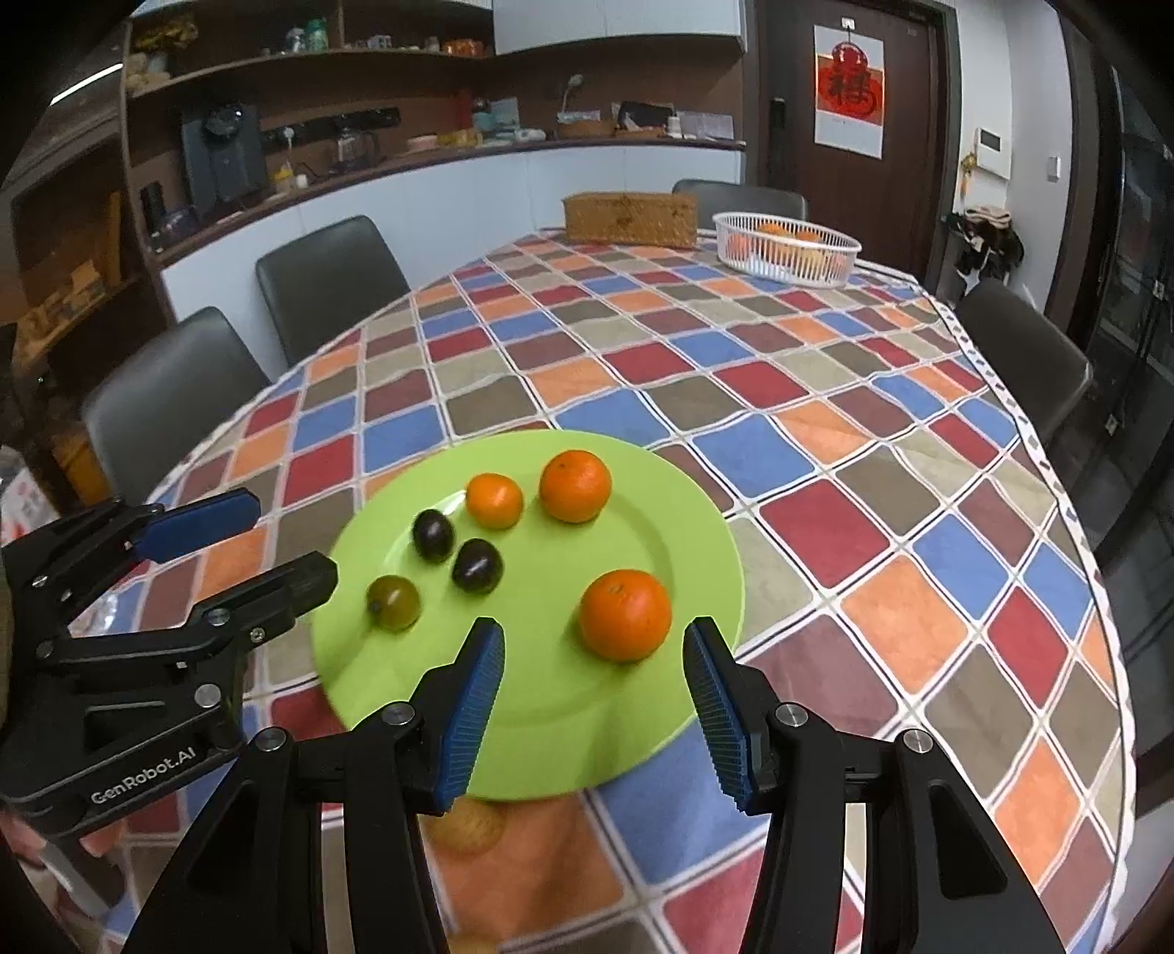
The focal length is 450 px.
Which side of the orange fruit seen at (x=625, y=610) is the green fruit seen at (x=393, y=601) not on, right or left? Right.
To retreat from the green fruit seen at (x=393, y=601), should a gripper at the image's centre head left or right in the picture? Right.
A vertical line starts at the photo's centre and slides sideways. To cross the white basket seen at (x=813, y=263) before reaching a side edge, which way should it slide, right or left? Right.
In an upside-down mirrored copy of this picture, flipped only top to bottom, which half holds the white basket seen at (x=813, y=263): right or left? Right.
